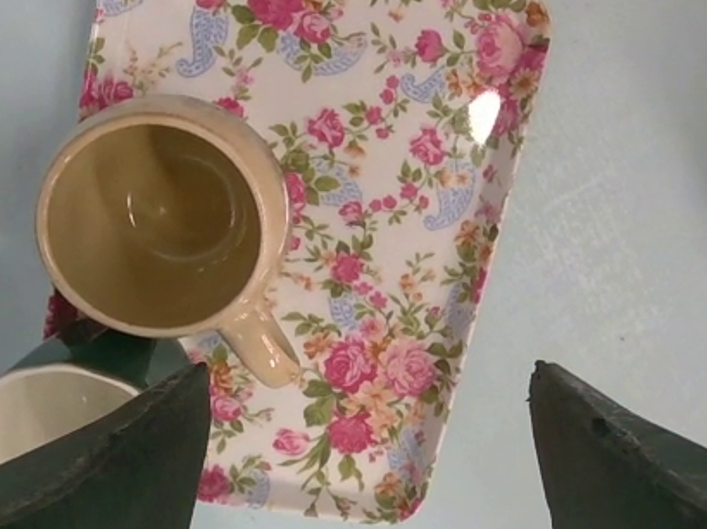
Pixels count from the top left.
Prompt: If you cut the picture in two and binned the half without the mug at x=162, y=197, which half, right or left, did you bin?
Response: right

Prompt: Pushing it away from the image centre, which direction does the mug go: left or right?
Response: left

